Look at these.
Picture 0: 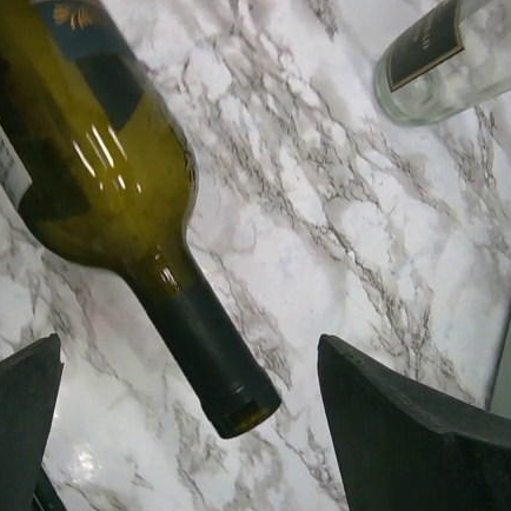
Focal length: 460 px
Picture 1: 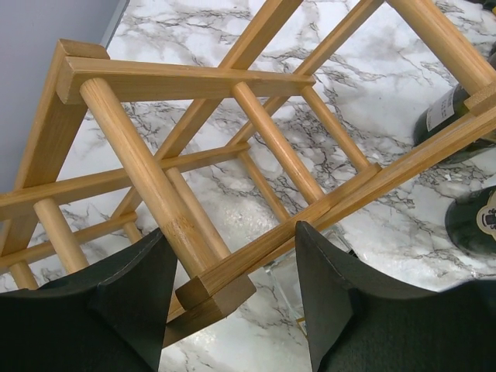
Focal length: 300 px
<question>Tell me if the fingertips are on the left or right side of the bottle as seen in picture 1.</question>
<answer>left</answer>
